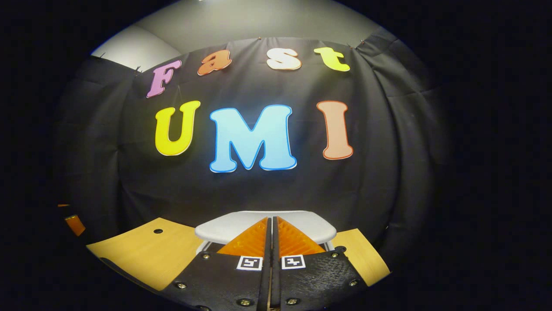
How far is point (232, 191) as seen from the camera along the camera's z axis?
526 mm

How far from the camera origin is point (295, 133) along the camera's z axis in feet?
1.737

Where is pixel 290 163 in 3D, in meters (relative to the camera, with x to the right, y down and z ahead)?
(0.056, 0.037, 0.524)

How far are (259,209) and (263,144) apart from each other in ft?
0.982

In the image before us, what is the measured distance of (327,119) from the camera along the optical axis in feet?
1.780

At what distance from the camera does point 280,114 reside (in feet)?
1.727

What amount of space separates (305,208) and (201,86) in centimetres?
81.2

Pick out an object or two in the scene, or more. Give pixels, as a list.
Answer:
- lid [234,225]

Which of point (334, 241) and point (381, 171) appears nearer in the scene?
point (334, 241)

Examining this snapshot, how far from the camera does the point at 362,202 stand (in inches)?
21.63

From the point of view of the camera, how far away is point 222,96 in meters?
0.534

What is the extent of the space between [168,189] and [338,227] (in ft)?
2.879

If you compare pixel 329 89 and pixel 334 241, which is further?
pixel 329 89

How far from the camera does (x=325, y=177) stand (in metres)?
0.544

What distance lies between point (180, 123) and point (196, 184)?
0.334 metres

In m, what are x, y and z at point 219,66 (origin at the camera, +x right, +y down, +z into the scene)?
(-0.295, -0.535, 0.543)

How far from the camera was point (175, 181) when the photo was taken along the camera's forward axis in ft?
1.706
